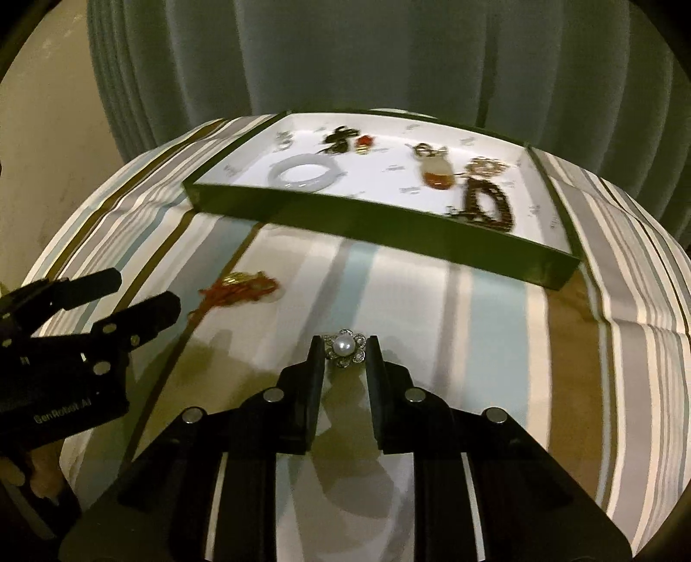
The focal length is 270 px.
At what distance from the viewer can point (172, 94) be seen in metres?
0.598

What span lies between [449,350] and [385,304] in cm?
4.6

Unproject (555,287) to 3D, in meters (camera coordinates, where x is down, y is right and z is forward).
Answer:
(0.005, 0.148, 0.146)

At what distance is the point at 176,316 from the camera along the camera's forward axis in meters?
0.119

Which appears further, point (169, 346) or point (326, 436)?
point (169, 346)

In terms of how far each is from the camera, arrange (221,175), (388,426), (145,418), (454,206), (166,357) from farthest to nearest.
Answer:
(221,175), (454,206), (166,357), (145,418), (388,426)

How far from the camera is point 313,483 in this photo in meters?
0.094

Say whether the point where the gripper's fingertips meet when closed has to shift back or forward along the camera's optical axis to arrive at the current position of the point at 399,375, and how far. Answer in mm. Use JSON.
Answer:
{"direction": "back", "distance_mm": 39}

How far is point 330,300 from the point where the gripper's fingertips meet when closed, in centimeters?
3.9

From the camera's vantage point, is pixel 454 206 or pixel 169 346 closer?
pixel 169 346

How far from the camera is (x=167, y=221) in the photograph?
8.91 inches

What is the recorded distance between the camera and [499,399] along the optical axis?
112 millimetres

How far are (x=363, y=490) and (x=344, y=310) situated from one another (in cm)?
9.8

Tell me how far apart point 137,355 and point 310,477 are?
0.136 metres

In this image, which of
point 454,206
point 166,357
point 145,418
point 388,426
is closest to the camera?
point 388,426

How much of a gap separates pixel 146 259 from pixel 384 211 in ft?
0.688

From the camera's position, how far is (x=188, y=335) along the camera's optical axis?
0.475ft

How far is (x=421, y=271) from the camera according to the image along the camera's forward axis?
0.548 ft

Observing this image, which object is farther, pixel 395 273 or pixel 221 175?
pixel 221 175

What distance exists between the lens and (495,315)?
0.471ft

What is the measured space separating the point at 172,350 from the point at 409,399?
0.470 ft

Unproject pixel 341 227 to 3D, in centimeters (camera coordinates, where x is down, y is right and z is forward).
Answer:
(-3.6, -0.3, 18.2)

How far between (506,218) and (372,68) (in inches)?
22.53

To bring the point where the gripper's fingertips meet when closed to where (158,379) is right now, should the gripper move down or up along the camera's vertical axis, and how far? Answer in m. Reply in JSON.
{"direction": "down", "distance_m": 0.024}

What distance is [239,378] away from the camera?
12.8 centimetres

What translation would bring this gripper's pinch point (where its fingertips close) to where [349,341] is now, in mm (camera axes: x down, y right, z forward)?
(-7, 0, -5)

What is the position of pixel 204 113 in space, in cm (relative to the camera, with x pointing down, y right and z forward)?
(-56.8, -48.1, 68.2)
